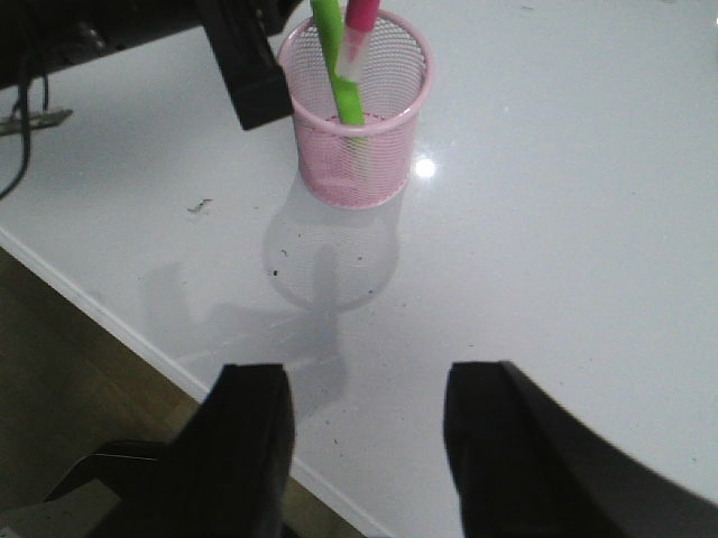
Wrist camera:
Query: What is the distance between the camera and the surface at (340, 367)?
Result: 348 millimetres
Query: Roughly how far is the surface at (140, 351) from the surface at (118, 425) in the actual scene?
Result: 836 millimetres
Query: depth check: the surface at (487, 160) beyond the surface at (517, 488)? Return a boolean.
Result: true
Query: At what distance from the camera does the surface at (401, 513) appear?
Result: 315 millimetres
